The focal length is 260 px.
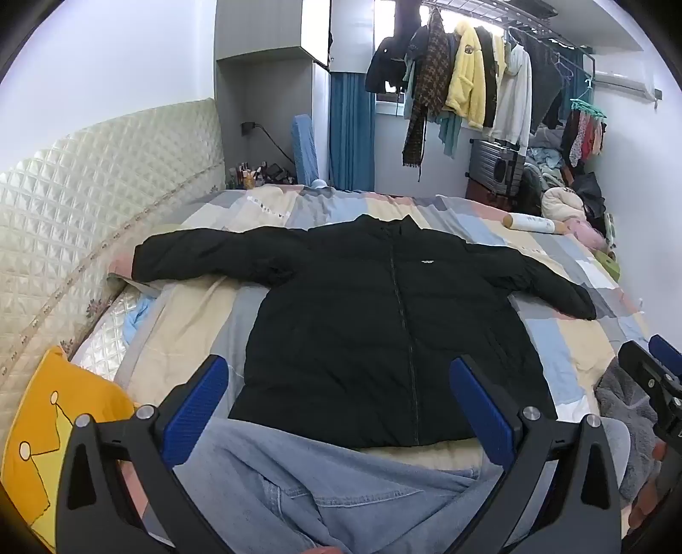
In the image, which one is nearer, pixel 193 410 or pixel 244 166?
pixel 193 410

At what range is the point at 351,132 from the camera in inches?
79.01

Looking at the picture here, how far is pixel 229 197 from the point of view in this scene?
0.898 metres

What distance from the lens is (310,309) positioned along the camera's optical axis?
0.516m

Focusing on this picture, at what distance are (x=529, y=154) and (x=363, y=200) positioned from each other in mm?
1856

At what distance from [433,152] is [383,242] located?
6.408 ft

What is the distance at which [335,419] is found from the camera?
32.6cm

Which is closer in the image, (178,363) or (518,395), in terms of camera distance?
(518,395)

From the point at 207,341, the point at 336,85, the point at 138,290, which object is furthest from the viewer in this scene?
the point at 336,85

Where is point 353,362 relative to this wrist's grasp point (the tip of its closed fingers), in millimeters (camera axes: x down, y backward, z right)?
(93, -266, 24)

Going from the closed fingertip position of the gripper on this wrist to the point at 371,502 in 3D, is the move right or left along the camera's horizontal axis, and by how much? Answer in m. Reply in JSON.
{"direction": "right", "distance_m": 0.042}

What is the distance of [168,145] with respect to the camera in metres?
0.731

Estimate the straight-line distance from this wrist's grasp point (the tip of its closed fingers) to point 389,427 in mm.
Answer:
264

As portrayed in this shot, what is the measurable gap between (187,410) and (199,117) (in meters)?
1.235

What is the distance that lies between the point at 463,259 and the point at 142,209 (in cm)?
101.5

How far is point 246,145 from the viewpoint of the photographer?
1441 millimetres

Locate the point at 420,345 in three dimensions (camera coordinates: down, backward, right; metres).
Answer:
(0.113, -0.432, 0.143)

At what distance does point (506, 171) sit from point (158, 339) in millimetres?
2310

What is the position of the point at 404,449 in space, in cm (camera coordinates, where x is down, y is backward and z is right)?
(25.7, -33.1, 10.1)

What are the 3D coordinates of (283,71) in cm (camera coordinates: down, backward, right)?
(-123.5, -116.2, -32.1)

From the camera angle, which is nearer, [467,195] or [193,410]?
[193,410]

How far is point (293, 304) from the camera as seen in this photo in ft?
1.732

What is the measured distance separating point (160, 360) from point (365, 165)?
7.350 feet

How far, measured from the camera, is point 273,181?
4.503 ft

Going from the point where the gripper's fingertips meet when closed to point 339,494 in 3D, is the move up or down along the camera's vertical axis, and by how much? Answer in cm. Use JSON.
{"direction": "down", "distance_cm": 23.1}

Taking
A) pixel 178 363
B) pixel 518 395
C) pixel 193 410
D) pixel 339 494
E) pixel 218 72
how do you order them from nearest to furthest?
pixel 193 410 → pixel 339 494 → pixel 518 395 → pixel 178 363 → pixel 218 72

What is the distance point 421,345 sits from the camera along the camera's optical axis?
0.432 metres
